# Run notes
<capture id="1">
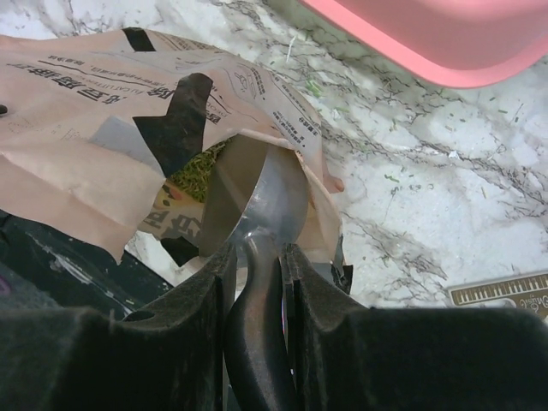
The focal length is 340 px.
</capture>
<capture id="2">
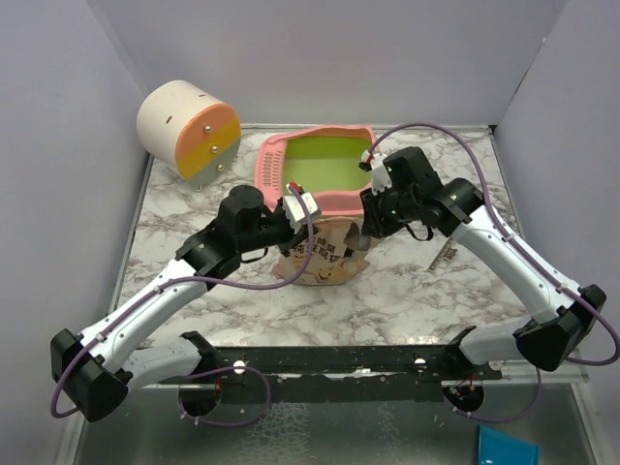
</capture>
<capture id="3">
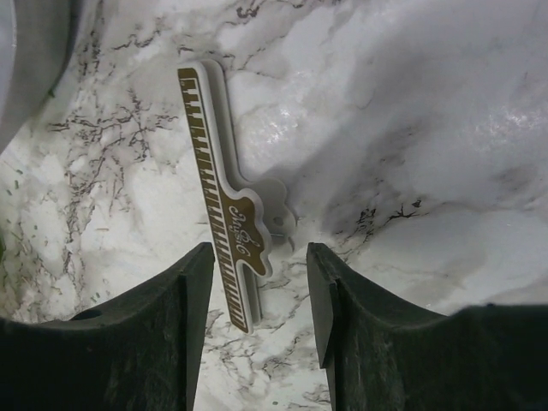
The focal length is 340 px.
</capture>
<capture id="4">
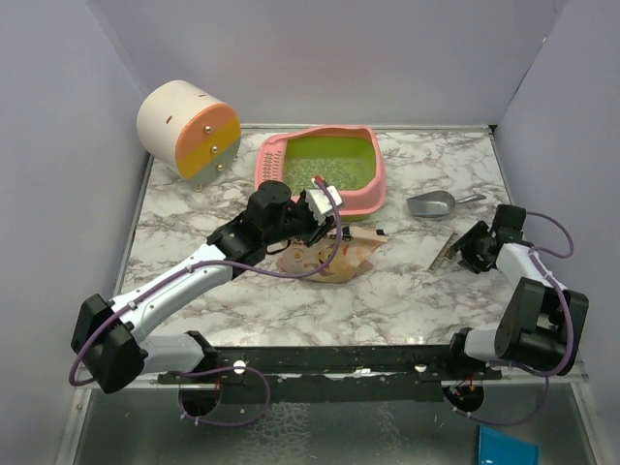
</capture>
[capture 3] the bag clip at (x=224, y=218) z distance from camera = 0.16 m
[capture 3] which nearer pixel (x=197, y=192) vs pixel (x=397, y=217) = pixel (x=397, y=217)
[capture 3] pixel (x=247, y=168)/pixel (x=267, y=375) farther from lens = pixel (x=267, y=375)
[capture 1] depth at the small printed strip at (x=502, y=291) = 0.34 m
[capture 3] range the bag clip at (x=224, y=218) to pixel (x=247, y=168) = 0.03 m
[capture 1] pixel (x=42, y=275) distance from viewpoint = 0.44 m
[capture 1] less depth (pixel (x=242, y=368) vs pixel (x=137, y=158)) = pixel (x=242, y=368)
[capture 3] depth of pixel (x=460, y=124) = 0.12 m
